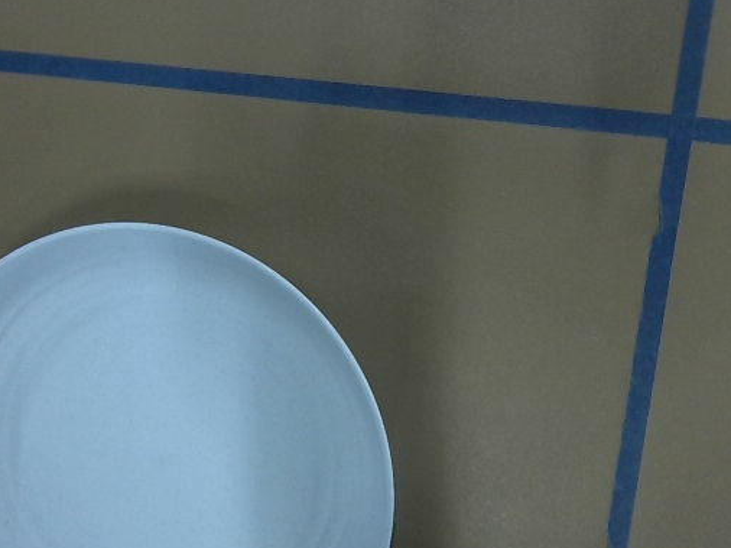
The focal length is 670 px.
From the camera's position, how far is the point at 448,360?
0.300 meters

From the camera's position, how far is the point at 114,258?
297 mm

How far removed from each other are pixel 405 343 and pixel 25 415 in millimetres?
182

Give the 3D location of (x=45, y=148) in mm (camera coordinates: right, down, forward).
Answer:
(-150, -59, 318)

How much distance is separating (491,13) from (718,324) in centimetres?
16.4

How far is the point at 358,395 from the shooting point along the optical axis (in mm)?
277

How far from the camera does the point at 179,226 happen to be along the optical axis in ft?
1.028

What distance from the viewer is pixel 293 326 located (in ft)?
0.945

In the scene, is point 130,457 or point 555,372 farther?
point 130,457

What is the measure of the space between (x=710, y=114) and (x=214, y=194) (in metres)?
0.218

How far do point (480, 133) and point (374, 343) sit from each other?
104mm

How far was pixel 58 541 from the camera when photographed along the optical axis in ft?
1.063

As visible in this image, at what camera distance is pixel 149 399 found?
0.314 metres

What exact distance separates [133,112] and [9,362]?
129mm

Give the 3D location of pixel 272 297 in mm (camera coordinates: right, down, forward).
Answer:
(-40, 10, 286)

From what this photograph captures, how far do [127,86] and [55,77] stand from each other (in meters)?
0.036

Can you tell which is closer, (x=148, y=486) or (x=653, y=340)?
(x=653, y=340)

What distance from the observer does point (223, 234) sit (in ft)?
1.018

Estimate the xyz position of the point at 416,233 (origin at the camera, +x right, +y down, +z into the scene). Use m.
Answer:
(0.023, -0.018, 0.295)

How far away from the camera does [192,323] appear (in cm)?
30.7
